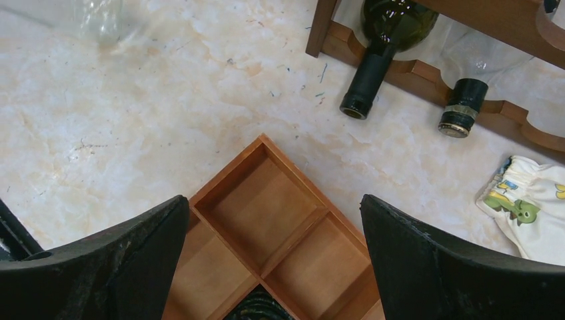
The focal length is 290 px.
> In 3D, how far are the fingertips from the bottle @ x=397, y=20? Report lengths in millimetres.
Close to 225 millimetres.
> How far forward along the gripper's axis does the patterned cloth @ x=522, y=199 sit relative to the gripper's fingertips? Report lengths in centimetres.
It's 7.4 centimetres.
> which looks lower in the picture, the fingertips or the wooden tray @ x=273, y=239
In the picture, the wooden tray @ x=273, y=239 appears lower than the fingertips.
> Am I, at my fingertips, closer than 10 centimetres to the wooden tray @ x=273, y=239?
No.
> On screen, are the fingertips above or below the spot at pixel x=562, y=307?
The fingertips appear above the spot at pixel x=562, y=307 in the picture.
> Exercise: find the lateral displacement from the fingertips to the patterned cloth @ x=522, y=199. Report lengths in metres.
0.245 metres right, more or less.
